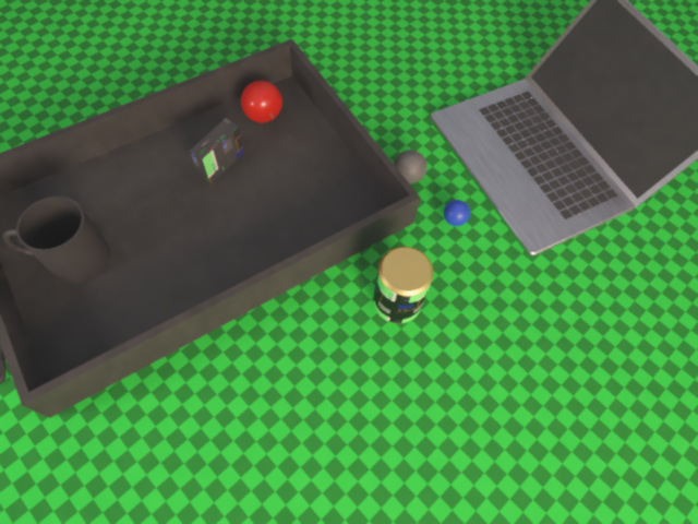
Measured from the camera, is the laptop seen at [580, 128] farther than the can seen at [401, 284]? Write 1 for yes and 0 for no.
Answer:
1
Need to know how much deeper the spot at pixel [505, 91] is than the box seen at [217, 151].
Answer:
5.9 inches.
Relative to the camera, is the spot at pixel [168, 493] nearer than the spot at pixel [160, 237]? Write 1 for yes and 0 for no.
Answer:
1
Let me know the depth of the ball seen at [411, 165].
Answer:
34.4 inches.
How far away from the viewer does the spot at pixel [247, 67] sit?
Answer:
37.3 inches.
